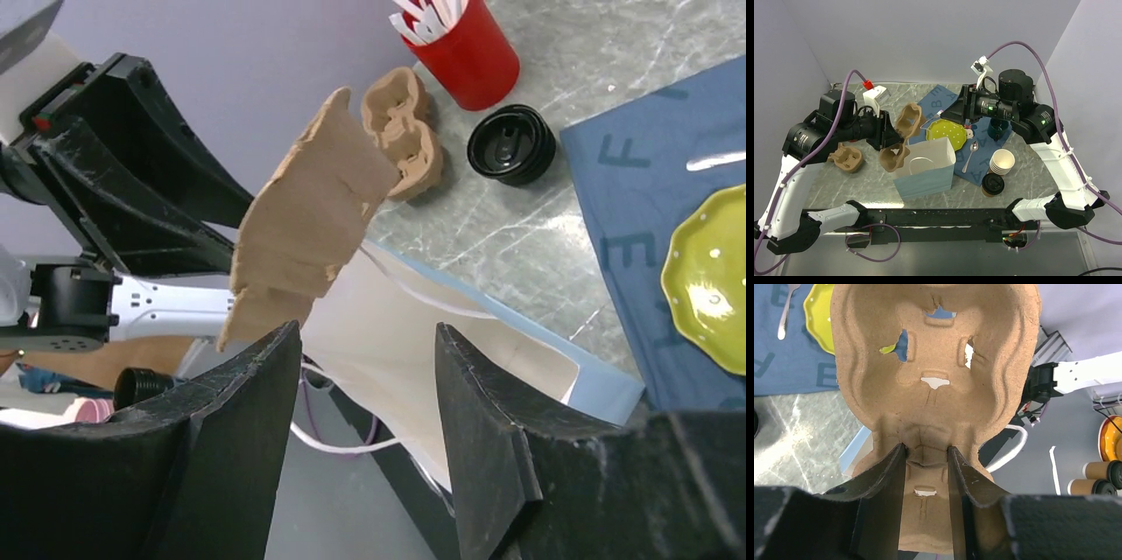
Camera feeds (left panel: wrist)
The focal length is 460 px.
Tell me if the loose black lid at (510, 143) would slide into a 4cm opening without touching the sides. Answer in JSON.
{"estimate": false}
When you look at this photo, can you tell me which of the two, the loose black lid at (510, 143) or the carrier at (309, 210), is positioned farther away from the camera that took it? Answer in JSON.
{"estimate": "loose black lid"}
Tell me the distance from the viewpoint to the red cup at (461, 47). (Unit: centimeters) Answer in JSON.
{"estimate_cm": 57.0}
